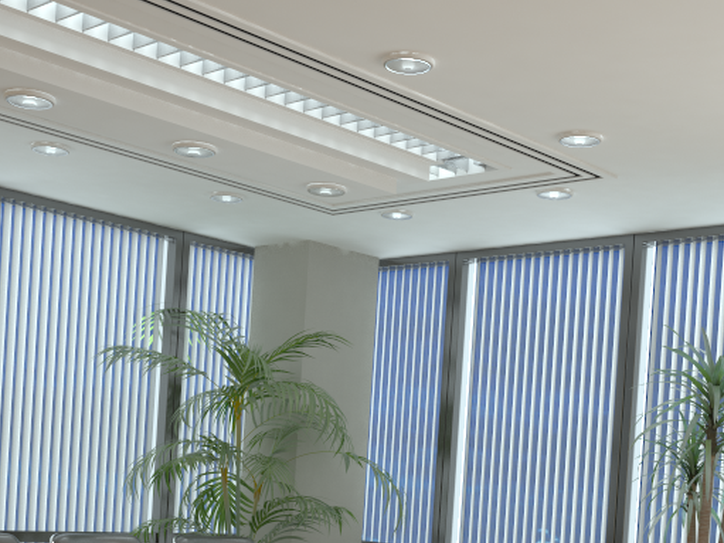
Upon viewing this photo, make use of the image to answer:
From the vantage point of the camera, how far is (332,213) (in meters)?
8.52

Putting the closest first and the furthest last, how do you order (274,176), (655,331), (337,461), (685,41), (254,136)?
(685,41) → (254,136) → (274,176) → (655,331) → (337,461)

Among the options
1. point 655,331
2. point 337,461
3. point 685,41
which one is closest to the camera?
point 685,41

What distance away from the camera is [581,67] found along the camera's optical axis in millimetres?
5476

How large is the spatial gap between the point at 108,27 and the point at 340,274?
14.8 feet

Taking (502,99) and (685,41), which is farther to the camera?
(502,99)

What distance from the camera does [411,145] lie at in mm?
6894

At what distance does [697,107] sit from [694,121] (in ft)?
0.72

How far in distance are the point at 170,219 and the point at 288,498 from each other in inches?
88.0

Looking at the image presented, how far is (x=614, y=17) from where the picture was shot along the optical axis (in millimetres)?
4922

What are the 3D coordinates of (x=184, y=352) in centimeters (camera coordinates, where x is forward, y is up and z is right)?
(955, -61, -135)

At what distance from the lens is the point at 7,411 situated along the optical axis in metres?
8.37

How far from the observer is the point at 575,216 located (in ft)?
27.1

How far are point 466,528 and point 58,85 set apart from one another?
515cm

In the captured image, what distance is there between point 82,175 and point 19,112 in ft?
4.31

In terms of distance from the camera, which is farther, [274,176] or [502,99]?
[274,176]

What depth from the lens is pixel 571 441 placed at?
8.88 metres

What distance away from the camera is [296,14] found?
507 cm

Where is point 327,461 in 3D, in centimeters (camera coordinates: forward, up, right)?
(954, -145, -26)

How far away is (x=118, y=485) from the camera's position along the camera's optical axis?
8.98 m

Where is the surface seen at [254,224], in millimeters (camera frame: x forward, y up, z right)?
(9126, 323, -771)

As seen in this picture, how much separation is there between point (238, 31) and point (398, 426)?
5267 millimetres
